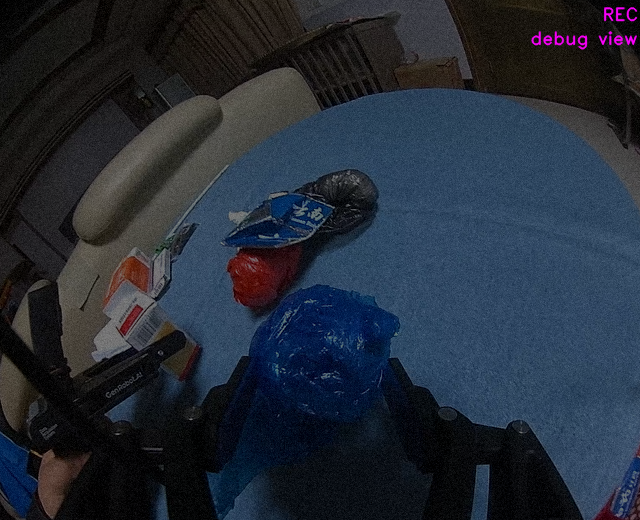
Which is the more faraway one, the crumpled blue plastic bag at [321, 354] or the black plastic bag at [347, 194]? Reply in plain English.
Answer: Of the crumpled blue plastic bag at [321, 354] and the black plastic bag at [347, 194], the one sitting further away is the black plastic bag.
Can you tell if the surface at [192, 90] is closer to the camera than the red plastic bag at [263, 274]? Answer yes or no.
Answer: no
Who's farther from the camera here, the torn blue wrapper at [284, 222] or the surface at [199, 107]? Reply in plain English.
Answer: Between the torn blue wrapper at [284, 222] and the surface at [199, 107], the object deeper in the scene is the surface at [199, 107].
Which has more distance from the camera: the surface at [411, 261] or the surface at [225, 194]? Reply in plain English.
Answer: Of the surface at [225, 194] and the surface at [411, 261], the camera is farther from the surface at [225, 194].
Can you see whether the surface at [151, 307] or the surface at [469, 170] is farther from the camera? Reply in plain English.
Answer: Of the surface at [151, 307] and the surface at [469, 170], the one with the larger depth is the surface at [469, 170].
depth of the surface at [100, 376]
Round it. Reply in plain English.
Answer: In this image, the depth of the surface at [100, 376] is roughly 5 inches.
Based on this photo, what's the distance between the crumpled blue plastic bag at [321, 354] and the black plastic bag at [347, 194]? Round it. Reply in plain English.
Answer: In the real scene, the crumpled blue plastic bag at [321, 354] and the black plastic bag at [347, 194] are separated by 7 inches, point to point.
